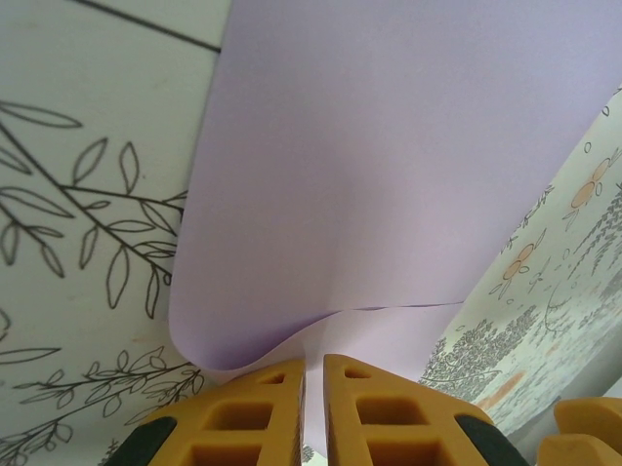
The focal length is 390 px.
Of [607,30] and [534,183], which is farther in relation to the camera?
[534,183]

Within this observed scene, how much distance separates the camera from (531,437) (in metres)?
0.650

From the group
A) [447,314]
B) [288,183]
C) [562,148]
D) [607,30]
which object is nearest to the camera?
[288,183]

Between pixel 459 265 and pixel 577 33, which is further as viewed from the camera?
pixel 459 265

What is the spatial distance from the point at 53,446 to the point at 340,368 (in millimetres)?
53

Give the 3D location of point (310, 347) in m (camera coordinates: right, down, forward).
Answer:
(0.000, 0.027, 0.091)

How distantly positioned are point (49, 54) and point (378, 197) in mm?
54

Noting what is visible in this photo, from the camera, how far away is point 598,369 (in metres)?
0.607

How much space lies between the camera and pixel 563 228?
148 mm

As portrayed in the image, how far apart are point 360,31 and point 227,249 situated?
0.122 ft

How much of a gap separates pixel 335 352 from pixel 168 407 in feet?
0.145

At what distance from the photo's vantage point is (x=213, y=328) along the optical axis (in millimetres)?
69

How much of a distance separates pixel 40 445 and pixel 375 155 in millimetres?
74

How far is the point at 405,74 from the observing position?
61 millimetres

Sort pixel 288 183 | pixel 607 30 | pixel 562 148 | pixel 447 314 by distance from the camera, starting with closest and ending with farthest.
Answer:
pixel 288 183 → pixel 607 30 → pixel 562 148 → pixel 447 314

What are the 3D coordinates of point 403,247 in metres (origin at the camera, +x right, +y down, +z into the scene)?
(0.021, 0.003, 0.089)

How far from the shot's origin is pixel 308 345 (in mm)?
90

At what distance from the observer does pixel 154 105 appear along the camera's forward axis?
4.3cm

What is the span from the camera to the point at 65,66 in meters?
0.037

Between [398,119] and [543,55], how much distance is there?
0.038 m

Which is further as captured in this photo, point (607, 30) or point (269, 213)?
point (607, 30)

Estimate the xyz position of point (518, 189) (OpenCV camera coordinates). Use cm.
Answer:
(5.7, -1.2, 10.6)

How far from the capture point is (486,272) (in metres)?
0.128
